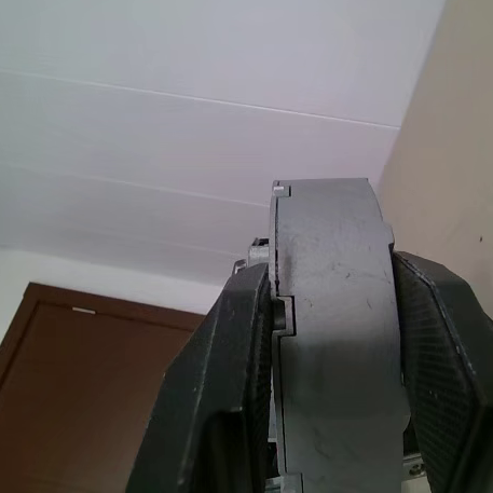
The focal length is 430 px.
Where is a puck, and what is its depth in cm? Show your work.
Location: (336, 330)
Edge pixels: (279, 339), (399, 334)
Size in pixels = sqrt((399 - 279)**2 + (339 - 334)**2) = 120 px
True size ~ 2.4 cm
Depth = focal length * true size / size in pixels = 430 * 2.4 / 120 = 8.6 cm
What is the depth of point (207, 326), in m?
0.071
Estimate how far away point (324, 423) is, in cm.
8.4
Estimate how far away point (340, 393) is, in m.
0.083
